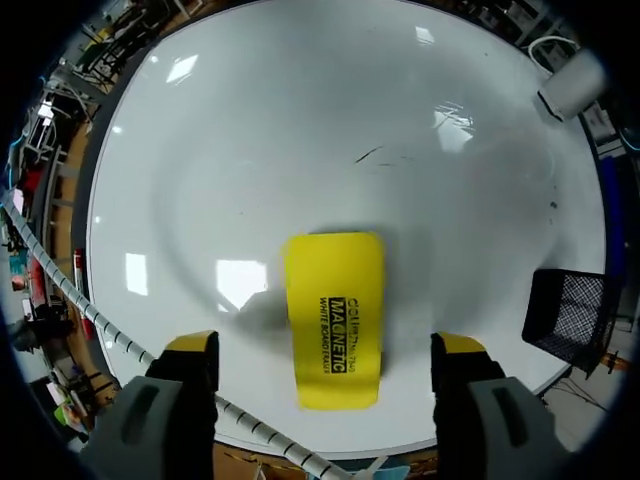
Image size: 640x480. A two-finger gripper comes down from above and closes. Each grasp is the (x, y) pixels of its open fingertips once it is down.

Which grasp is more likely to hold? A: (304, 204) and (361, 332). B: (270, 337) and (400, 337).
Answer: B

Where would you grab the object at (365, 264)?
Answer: [[277, 324], [392, 320]]

